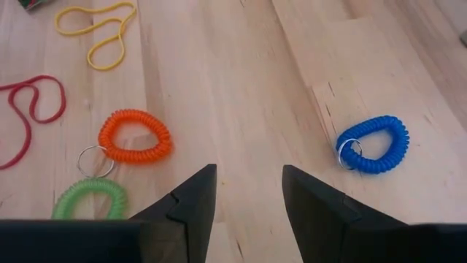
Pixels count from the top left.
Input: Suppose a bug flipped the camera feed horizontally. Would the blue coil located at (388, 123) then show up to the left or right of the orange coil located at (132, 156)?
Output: left
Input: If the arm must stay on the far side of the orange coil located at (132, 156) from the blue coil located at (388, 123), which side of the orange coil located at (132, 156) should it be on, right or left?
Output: left
